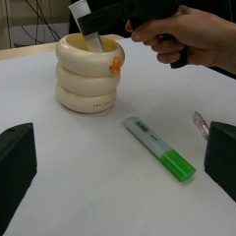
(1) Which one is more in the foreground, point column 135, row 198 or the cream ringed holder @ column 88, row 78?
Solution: Pretty sure it's point column 135, row 198.
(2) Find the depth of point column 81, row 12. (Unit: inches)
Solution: 10.9 inches or so.
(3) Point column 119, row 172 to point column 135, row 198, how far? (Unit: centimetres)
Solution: That's roughly 3.7 centimetres.
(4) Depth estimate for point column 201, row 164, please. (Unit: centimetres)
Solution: Roughly 29.8 centimetres from the viewpoint.
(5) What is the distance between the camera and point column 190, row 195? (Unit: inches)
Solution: It's roughly 10.0 inches from the lens.
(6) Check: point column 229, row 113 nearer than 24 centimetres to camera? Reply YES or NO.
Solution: NO
